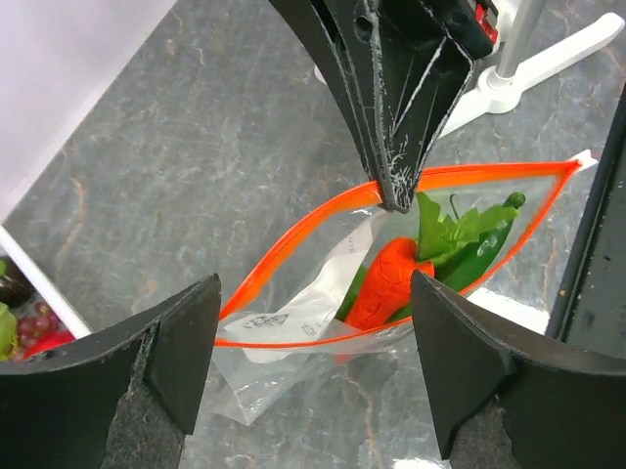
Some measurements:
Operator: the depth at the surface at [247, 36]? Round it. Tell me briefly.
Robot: About 61cm.
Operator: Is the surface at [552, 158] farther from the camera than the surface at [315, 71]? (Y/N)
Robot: N
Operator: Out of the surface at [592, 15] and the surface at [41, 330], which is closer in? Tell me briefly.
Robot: Closer: the surface at [41, 330]
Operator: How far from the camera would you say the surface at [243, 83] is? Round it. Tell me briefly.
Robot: Around 58cm.
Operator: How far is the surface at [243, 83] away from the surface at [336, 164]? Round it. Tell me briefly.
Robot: Approximately 21cm.
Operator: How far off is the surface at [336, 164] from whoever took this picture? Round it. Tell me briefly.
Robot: It's about 51cm away.
